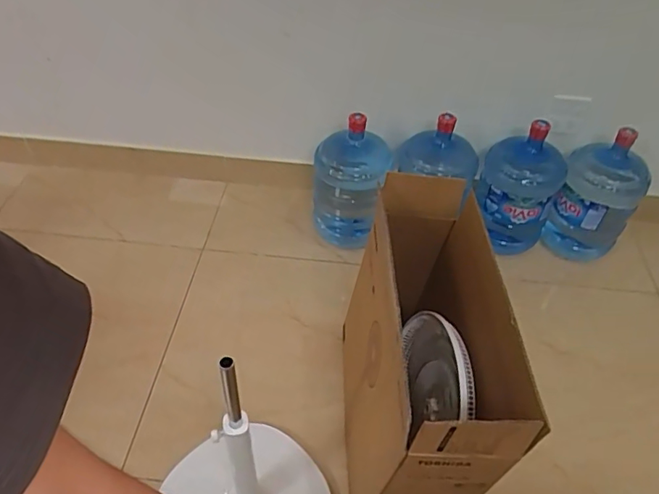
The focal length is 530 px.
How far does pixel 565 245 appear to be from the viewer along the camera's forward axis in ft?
6.104

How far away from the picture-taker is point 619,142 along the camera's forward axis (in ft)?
5.119

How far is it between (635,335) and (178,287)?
1493mm

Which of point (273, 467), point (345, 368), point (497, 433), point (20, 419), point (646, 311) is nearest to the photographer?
point (20, 419)

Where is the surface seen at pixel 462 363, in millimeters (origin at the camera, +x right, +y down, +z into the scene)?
(292, 258, 1162)

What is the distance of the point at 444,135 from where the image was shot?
168.1 cm

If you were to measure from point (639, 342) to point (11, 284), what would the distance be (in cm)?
175.6

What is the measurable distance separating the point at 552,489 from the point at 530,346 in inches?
17.66

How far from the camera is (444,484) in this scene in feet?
3.181

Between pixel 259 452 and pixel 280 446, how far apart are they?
0.185 ft

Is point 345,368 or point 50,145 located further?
point 50,145

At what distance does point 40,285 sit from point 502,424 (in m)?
0.730

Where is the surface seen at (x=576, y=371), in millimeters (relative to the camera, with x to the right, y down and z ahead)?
(740, 375, 1577)

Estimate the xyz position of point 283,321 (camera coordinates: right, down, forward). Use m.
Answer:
(-0.151, 0.248, 1.742)

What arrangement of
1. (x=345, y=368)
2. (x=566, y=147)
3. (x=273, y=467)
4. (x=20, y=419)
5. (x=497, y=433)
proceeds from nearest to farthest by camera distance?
1. (x=20, y=419)
2. (x=497, y=433)
3. (x=273, y=467)
4. (x=345, y=368)
5. (x=566, y=147)

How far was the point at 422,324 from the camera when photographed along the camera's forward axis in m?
1.338

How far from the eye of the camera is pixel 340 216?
5.802ft

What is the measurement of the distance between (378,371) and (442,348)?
24.6cm

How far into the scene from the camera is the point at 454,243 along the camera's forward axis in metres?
1.374

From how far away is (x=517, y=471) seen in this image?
1294 mm

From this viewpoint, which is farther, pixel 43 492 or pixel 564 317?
pixel 564 317

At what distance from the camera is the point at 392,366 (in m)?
1.002

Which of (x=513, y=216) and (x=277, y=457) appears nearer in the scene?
(x=277, y=457)
